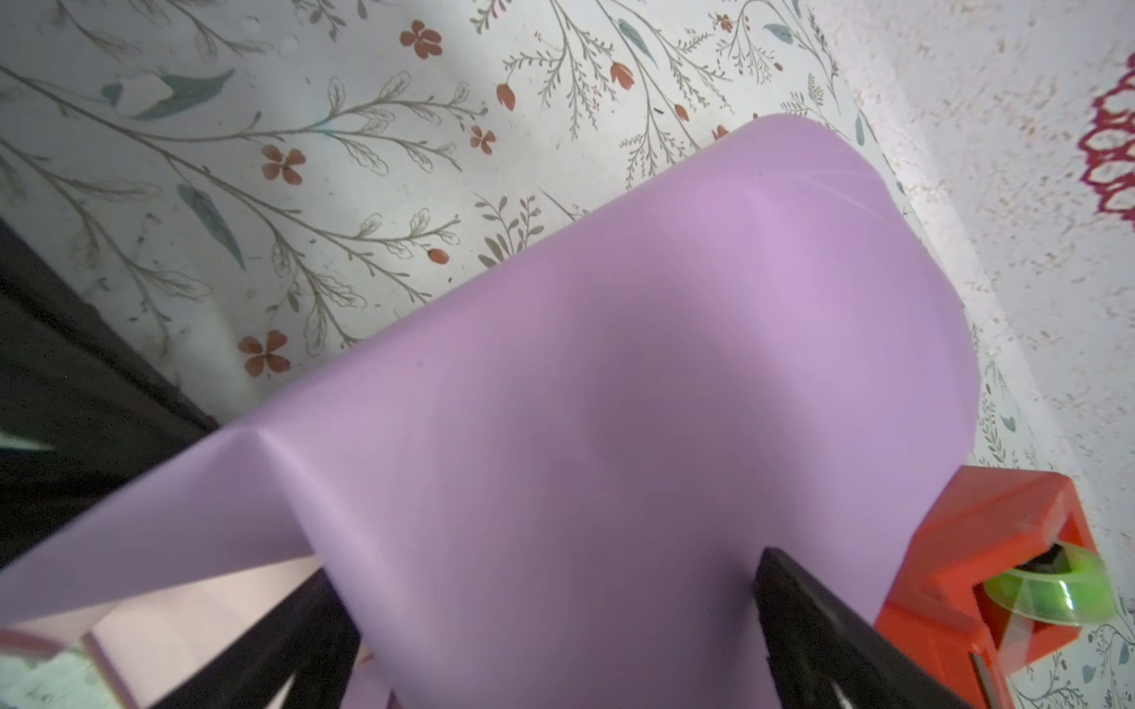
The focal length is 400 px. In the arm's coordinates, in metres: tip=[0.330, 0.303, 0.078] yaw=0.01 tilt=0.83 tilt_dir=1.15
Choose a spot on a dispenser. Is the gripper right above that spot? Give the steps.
Dispenser: pixel (982, 553)
Spot straight below the gripper: (497, 534)
Offset right in the image ≈ 0.223 m
Offset up in the image ≈ -0.013 m
Image right, in the arm's axes = (cos(yaw), sin(yaw)) = (cos(0.01), sin(0.01)) = (1.000, 0.010)
Image up, in the arm's axes = (-sin(yaw), cos(yaw)) = (-0.010, 1.000)
Move = offset right * image right + offset up * image up = 0.223 * (1.000, 0.010) + (-0.013) * (-0.010, 1.000) = (0.223, -0.011) m
New position = tip + move = (0.330, 0.303) + (0.223, -0.011) = (0.553, 0.292) m
Length of the move = sqrt(0.223^2 + (-0.011)^2) = 0.223 m
Lined up (within 0.02 m)? 0.223 >= 0.02, so no
